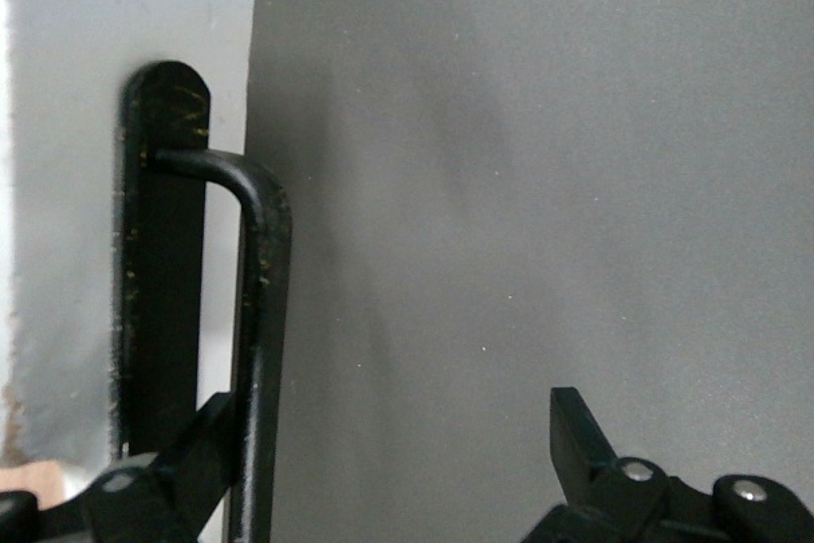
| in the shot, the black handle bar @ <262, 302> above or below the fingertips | Above |
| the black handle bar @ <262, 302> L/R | Left |
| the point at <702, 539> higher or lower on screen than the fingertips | Lower |
